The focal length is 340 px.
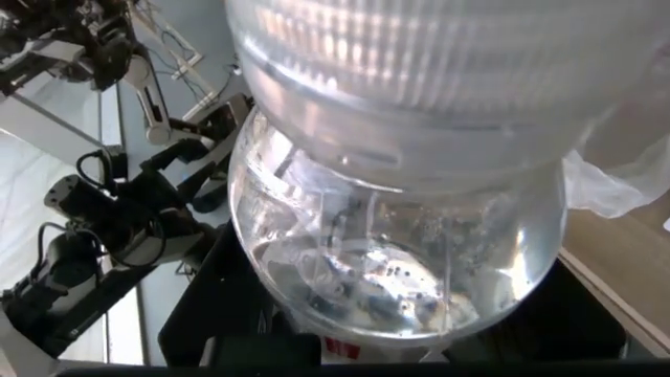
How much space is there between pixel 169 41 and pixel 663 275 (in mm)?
2871

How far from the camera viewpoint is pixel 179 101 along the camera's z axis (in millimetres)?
2440

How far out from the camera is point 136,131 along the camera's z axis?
100.44 inches

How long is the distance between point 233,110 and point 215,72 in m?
0.89

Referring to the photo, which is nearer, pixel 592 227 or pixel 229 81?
pixel 592 227

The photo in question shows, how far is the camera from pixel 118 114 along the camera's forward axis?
2.84 metres

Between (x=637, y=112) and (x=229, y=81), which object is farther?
(x=229, y=81)

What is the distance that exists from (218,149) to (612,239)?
156.6 centimetres

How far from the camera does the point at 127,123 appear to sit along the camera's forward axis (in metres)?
2.70

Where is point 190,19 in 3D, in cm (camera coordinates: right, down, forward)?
(-133.3, -157.8, 318.3)

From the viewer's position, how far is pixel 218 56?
258.1 cm

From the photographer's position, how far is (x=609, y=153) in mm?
478

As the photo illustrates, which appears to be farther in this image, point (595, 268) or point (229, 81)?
point (229, 81)

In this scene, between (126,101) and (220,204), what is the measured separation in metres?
1.87

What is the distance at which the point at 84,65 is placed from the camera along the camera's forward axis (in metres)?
1.13

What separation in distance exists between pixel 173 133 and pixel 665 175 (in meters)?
1.73

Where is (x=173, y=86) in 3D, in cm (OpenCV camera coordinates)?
(-118.9, -75.8, 254.5)

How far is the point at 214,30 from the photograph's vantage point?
2.83 m

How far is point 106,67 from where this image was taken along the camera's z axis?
115.6 cm

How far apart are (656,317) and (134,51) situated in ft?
5.62

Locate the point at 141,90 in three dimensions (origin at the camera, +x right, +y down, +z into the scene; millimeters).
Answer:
(-820, -419, 1464)
